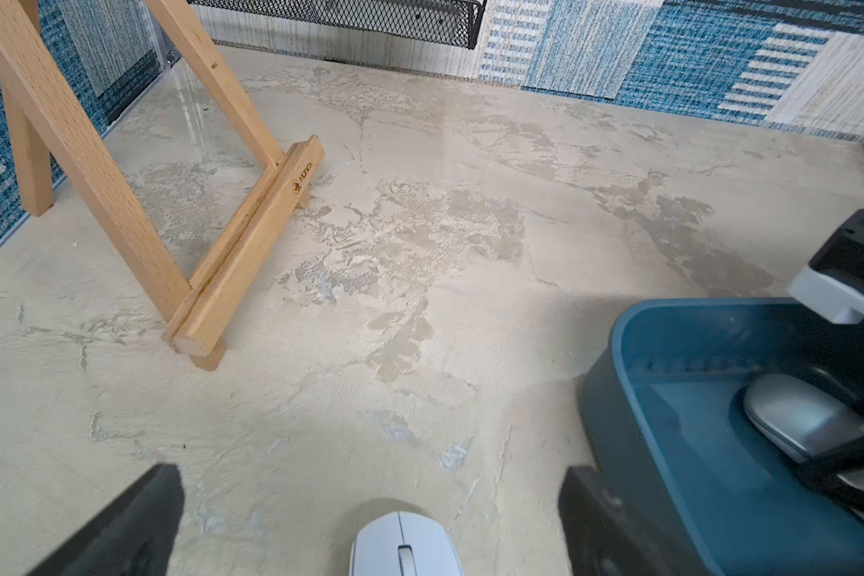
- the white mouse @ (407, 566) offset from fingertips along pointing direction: 4.2 centimeters
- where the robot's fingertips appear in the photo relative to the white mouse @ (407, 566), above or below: Above
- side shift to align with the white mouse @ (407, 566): Right: 1.5 centimeters
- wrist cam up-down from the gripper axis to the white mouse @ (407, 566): Down: 11.6 centimeters
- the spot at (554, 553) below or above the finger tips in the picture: Below
